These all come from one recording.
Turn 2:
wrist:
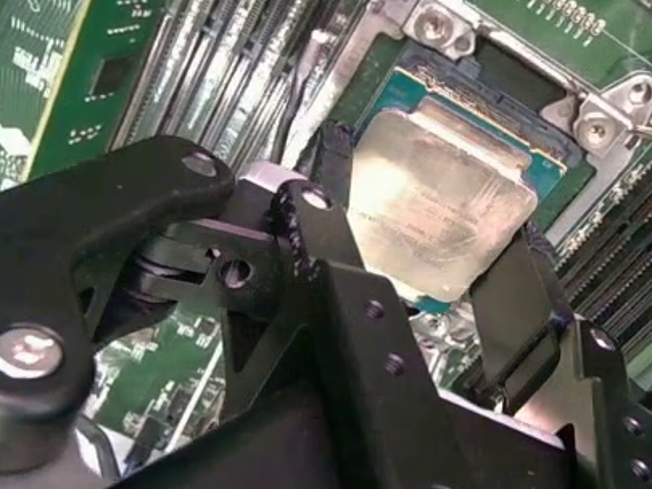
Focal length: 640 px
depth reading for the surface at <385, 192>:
142 mm
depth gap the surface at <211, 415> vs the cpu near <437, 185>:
80 mm
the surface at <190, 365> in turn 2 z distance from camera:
213 mm
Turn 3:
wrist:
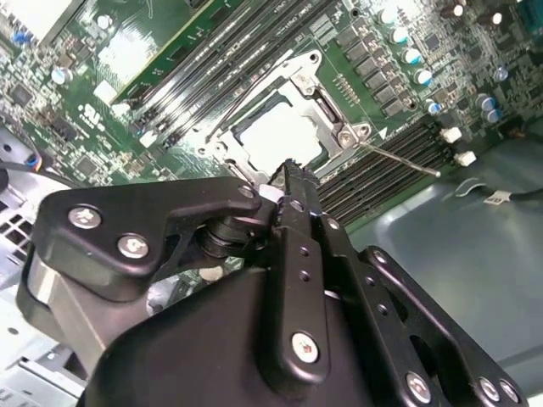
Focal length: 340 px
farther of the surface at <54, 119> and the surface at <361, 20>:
The surface at <54, 119>
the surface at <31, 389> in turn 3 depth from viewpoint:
236 mm
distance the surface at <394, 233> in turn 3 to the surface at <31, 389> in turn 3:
278 mm
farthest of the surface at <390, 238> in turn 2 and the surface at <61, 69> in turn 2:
The surface at <390, 238> in turn 2
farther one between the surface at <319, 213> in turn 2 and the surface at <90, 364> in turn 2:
The surface at <319, 213> in turn 2
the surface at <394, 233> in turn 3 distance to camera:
232 mm
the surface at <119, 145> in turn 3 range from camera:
232 mm
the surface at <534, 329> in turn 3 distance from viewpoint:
135 mm
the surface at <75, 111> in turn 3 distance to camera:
221 mm
